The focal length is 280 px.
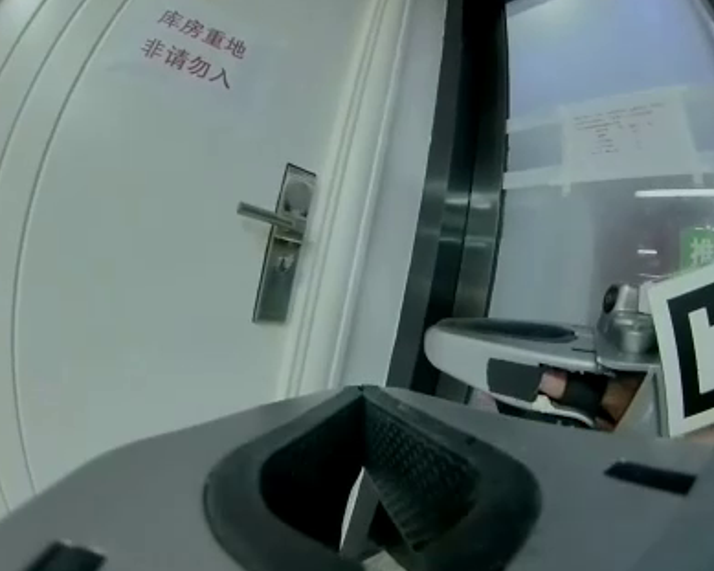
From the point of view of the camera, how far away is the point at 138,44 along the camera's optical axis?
0.311 m

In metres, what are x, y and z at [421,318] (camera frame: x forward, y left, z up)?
(0.700, -0.164, -0.086)

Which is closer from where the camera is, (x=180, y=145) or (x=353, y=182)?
(x=180, y=145)

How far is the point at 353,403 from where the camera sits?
0.330ft

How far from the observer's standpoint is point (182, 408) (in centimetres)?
46.3

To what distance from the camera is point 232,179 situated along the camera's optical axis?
0.474m

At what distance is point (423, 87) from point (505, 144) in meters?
0.307

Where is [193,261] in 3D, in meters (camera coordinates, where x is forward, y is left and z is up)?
(0.455, 0.295, 0.039)

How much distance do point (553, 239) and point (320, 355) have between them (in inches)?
24.63

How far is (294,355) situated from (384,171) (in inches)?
19.12

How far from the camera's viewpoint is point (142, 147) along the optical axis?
0.367m

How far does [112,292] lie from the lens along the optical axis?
376mm

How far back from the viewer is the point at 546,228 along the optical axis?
2.020 feet

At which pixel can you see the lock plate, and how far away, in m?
[281, 243], 0.542 m

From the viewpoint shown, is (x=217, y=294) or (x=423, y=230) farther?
(x=423, y=230)

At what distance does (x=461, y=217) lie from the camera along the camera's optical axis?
2.457ft

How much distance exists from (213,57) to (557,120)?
879 millimetres

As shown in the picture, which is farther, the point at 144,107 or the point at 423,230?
the point at 423,230
